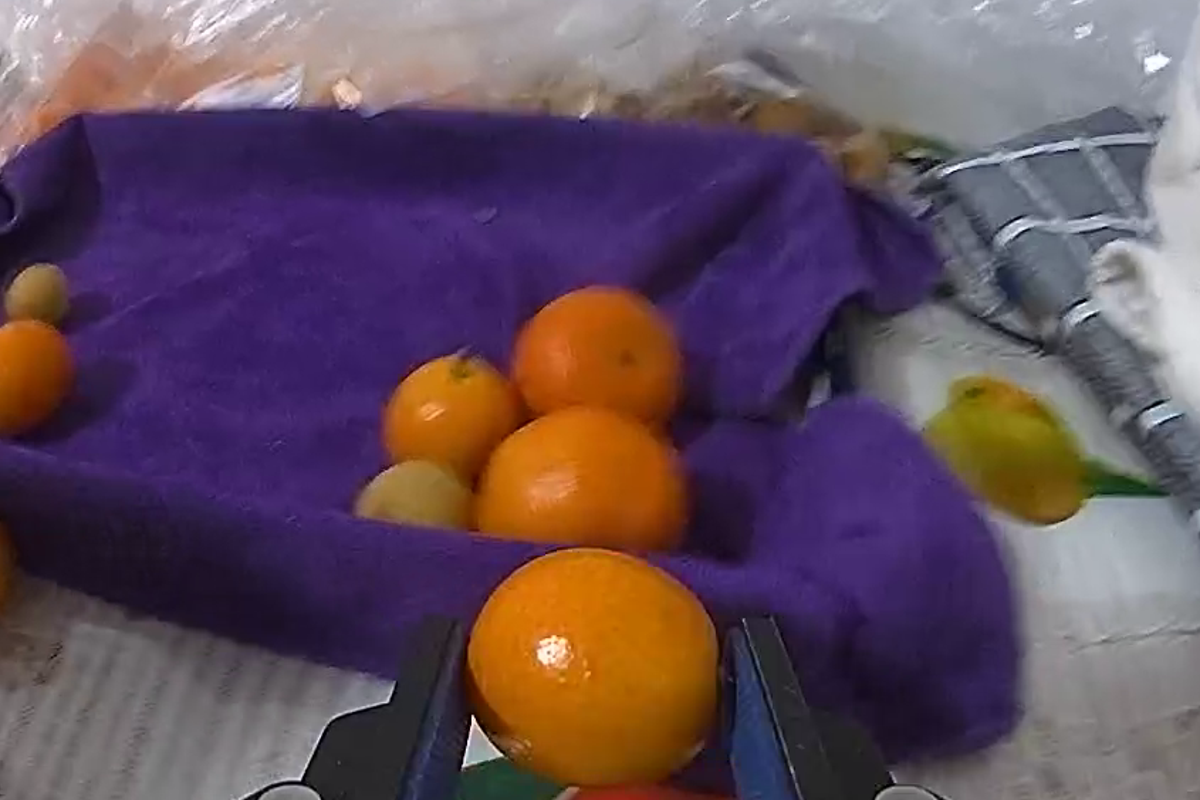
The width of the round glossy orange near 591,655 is 32 millimeters.
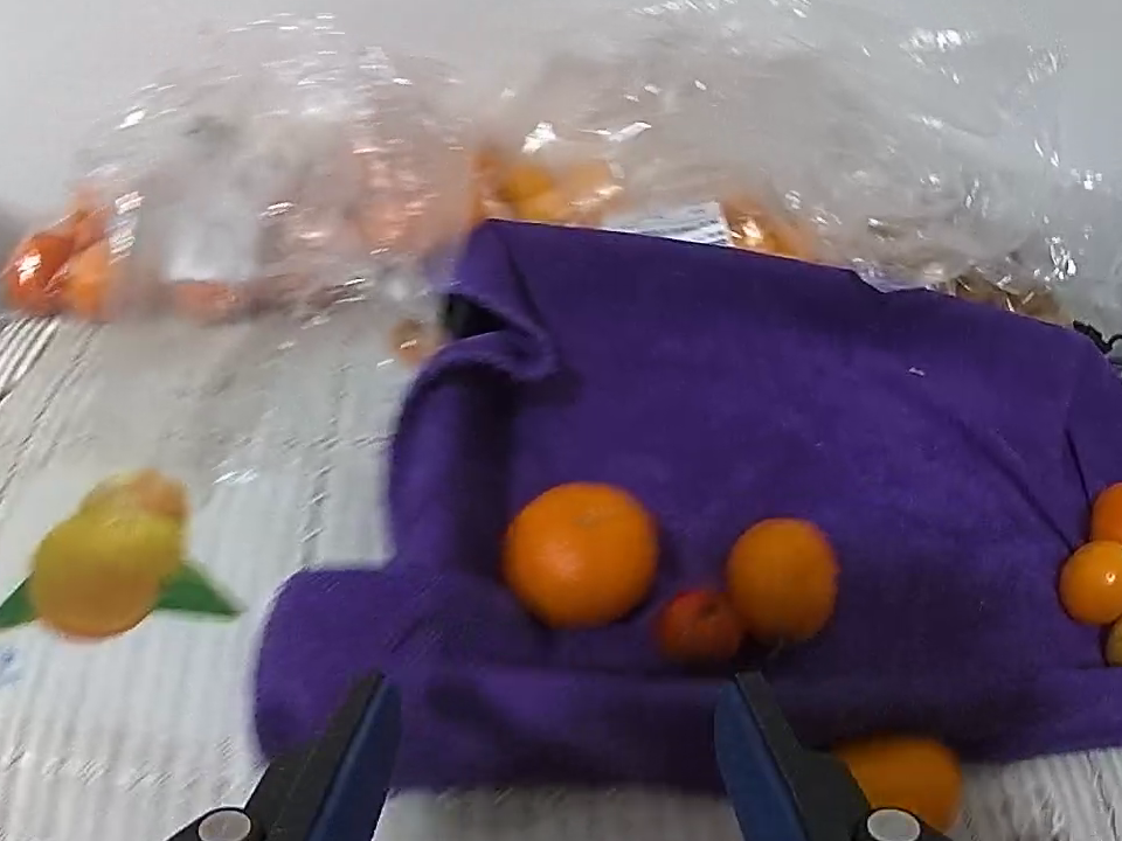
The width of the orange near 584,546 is 41 millimeters.
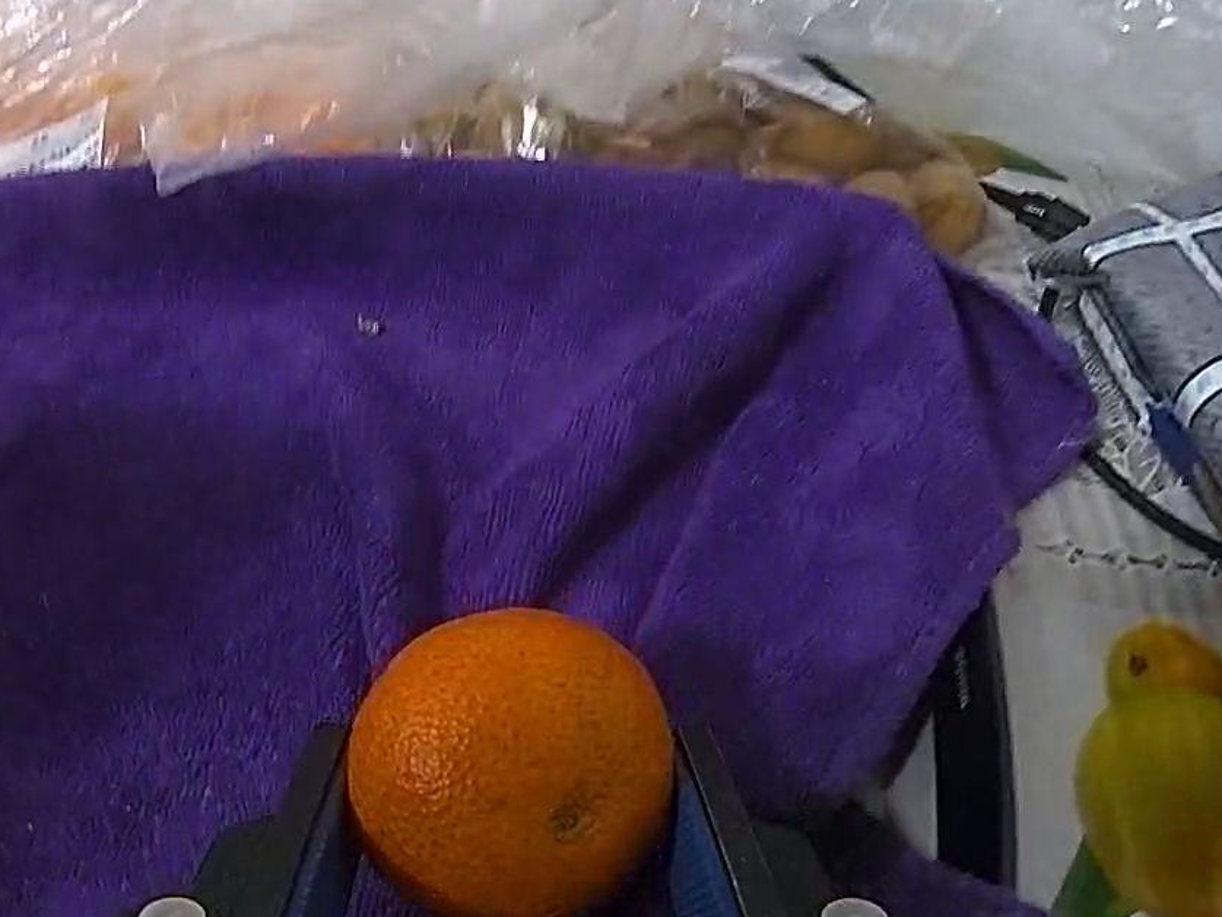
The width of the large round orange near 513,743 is 38 millimeters.
